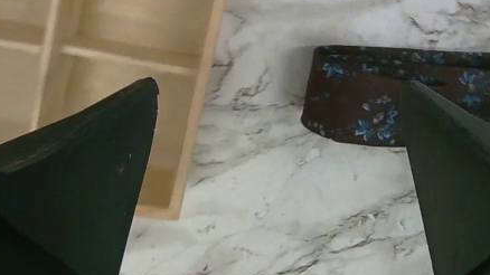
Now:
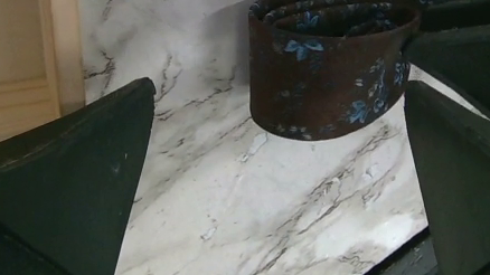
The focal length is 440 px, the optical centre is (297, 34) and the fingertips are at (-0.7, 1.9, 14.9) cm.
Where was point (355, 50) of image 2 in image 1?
[366, 82]
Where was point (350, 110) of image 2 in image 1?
[356, 124]
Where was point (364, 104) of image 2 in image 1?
[368, 125]
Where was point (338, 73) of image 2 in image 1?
[351, 94]
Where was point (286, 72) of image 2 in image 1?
[319, 83]
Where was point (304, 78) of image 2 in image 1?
[328, 90]
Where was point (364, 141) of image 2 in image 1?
[402, 191]
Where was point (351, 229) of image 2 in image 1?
out of view
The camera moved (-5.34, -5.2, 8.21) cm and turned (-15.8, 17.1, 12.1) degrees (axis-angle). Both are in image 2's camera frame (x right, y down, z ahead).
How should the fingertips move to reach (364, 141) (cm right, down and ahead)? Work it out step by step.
Match in image 1: (402, 191)
Lens distortion: small
With the camera's turn undone = (402, 191) rotated by (15.8, -17.1, -12.1) degrees = (283, 51)
Disparity in y = 51 − 141 = -90 px
Pixels from centre = 51 − 34 = 17 px
Depth = (focal length × move down − pixels from centre × move ahead) ÷ disparity = (440 × (-5.2) − 17 × 8.21) ÷ (-90) = (-2288 − 139.57) ÷ (-90) = -2427.57 ÷ (-90) = 27.0 cm
Right of the camera = (x − centre x) × depth ÷ focal length = (364 − 297) × 27.0 ÷ 440 = 4.1 cm
Down from the camera = (y − centre y) × depth ÷ focal length = (141 − 34) × 27.0 ÷ 440 = 6.6 cm
From the fingertips = (right, down, depth) − fingertips = (4.1, 6.6, 27.0) − (-0.7, 1.9, 14.9) = (4.8, 4.7, 12.1) cm
If I closed now, would that point be between the fingertips? no
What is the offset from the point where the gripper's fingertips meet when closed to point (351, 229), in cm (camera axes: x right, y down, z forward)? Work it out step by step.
Match in image 1: out of view, so can't triangulate
Estimated depth ≈ 29.4 cm
Right of the camera = (x − centre x) × depth ÷ focal length = (351 − 297) × 29.4 ÷ 440 = 3.6 cm
Down from the camera = (y − centre y) × depth ÷ focal length = (229 − 34) × 29.4 ÷ 440 = 13.0 cm
From the fingertips = (right, down, depth) − fingertips = (3.6, 13.0, 29.4) − (-0.7, 1.9, 14.9) = (4.3, 11.1, 14.5) cm
If I closed now, would that point be between the fingertips? no
